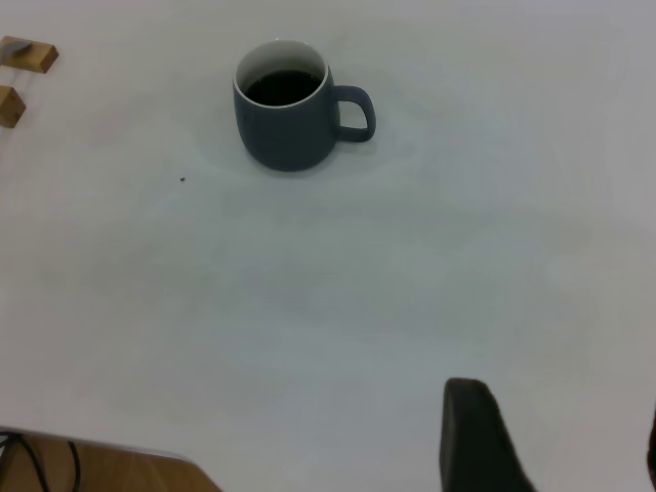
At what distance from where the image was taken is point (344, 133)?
597 millimetres

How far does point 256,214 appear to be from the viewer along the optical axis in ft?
1.87

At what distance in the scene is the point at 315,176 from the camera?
0.59 metres

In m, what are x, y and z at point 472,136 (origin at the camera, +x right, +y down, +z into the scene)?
(0.143, -0.110, 0.599)

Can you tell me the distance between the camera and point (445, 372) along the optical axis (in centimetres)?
49.0

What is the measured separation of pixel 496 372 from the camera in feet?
1.60

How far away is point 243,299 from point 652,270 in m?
0.34

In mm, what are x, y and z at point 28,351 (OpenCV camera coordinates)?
(-242, 82, 518)

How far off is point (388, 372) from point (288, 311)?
0.10 m

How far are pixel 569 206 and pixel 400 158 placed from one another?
0.16 metres

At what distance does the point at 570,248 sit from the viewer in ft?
1.76

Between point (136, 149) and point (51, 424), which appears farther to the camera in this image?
point (136, 149)

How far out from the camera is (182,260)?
55.2 cm

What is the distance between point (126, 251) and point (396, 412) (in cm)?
27.4

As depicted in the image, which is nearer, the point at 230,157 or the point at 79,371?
the point at 79,371

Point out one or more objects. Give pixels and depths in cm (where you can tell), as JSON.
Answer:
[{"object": "grey cup", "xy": [289, 108], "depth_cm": 51.6}, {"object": "wooden blocks", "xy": [10, 107]}, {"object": "coffee", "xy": [279, 86], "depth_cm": 57.5}]

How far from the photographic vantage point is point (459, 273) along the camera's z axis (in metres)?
0.53
